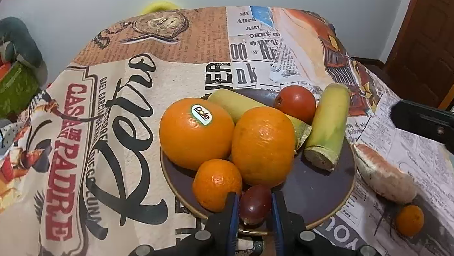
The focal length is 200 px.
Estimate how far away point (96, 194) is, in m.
0.14
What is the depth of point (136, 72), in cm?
23.7
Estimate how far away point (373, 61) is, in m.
1.75
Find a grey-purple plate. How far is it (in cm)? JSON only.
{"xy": [314, 193], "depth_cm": 16.7}
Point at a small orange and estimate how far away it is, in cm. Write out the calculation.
Location: (217, 177)
Edges: (197, 200), (235, 166)
Apparent size = √((235 − 197)² + (200 − 166)²) = 51 px
Actual size ≈ 3.5 cm
Depth = focal length × actual size ÷ apparent size = 200 × 3.5 ÷ 51 = 13.7 cm
